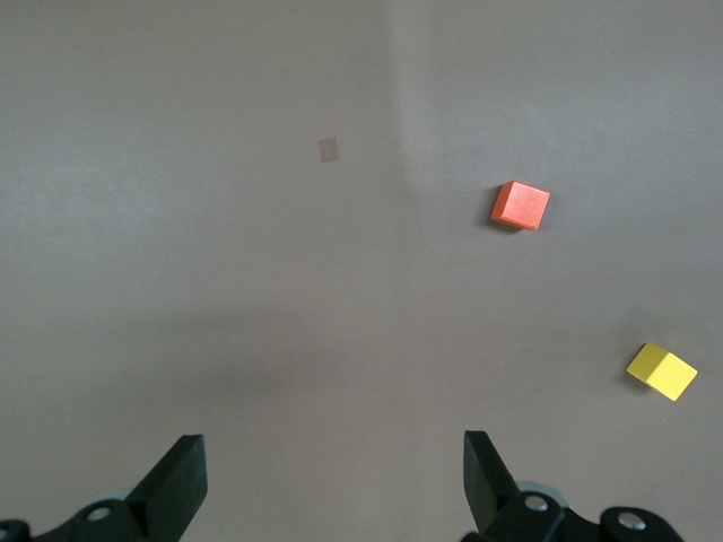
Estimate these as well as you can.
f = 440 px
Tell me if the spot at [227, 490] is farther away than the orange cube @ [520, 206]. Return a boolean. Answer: true
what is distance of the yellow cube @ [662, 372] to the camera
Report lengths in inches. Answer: 22.1 inches
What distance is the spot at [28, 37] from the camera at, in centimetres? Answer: 55.9 centimetres
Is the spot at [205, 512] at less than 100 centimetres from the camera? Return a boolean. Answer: true
